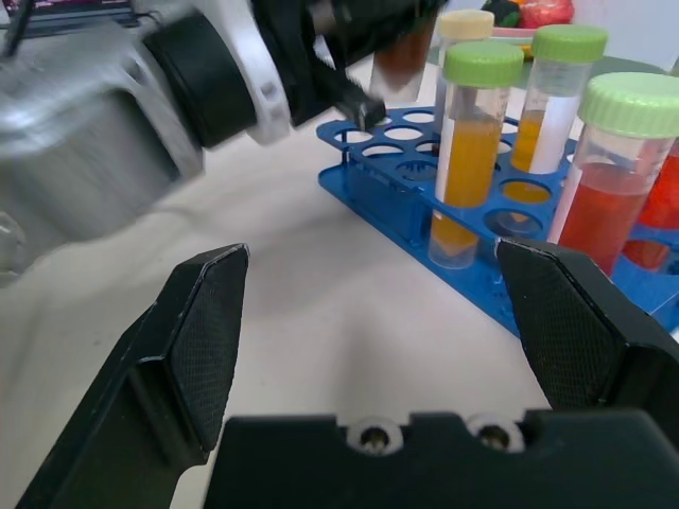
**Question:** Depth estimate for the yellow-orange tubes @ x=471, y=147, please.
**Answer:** 0.20 metres

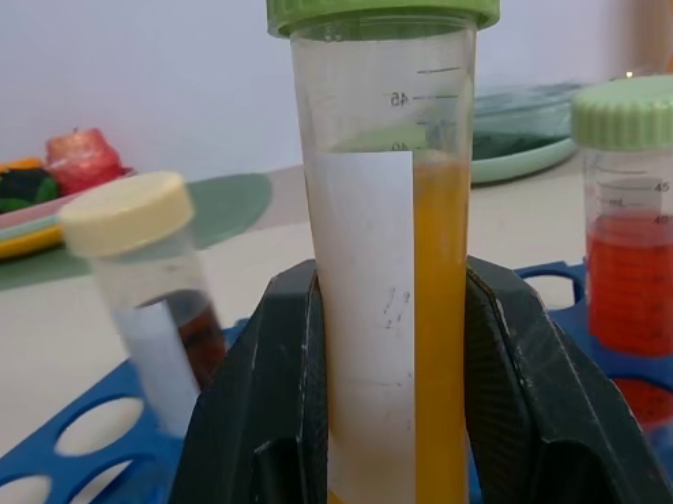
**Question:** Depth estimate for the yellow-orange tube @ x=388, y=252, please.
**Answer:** 0.08 metres

